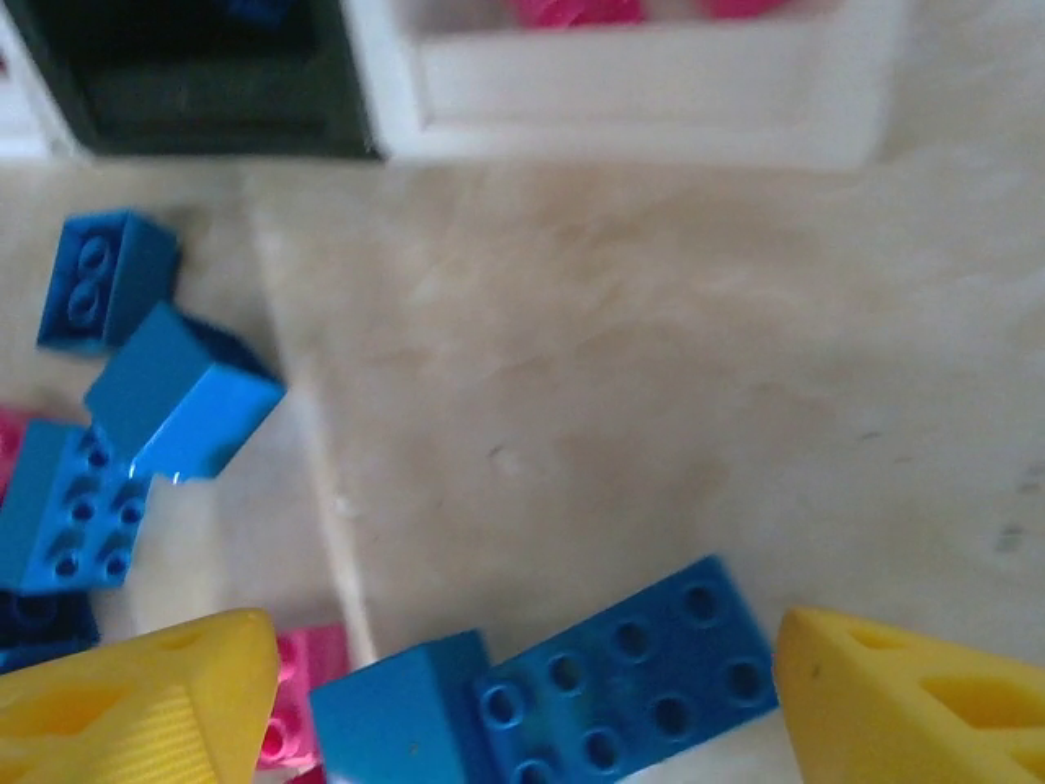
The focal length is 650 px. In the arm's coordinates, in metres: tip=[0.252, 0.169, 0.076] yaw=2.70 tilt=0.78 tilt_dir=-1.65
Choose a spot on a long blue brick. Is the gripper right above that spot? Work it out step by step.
Long blue brick: pixel (637, 670)
Going straight down, the gripper lands at: (600, 618)
Offset right in the picture ≈ 0.007 m
Offset up in the picture ≈ -0.010 m
Picture right, in the arm's axes = (cos(yaw), sin(yaw)) = (cos(2.70), sin(2.70)) = (-0.904, 0.427)
Picture up, in the arm's axes = (-sin(yaw), cos(yaw)) = (-0.427, -0.904)
Move = offset right × picture right + offset up × picture up = 0.007 × (-0.904, 0.427) + (-0.010) × (-0.427, -0.904) = (-0.002, 0.012) m
Goal = tip + move = (0.252, 0.169) + (-0.002, 0.012) = (0.250, 0.181) m
Length of the move = √((-0.002)² + 0.012²) = 0.012 m
Lined up (within 0.02 m)? 0.012 < 0.02, so yes
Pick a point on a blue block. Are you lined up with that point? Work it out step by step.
Blue block: pixel (400, 711)
Going straight down, the gripper lands at: (600, 618)
Offset right in the picture ≈ -0.041 m
Offset up in the picture ≈ -0.018 m
Picture right, in the arm's axes = (cos(yaw), sin(yaw)) = (cos(2.70), sin(2.70)) = (-0.904, 0.427)
Picture up, in the arm's axes = (-sin(yaw), cos(yaw)) = (-0.427, -0.904)
Move = offset right × picture right + offset up × picture up = -0.041 × (-0.904, 0.427) + (-0.018) × (-0.427, -0.904) = (0.045, -0.001) m
Goal = tip + move = (0.252, 0.169) + (0.045, -0.001) = (0.297, 0.168) m
Length of the move = √(0.045² + (-0.001)²) = 0.045 m
Lined up (within 0.02 m)? 0.045 ≥ 0.02, so no
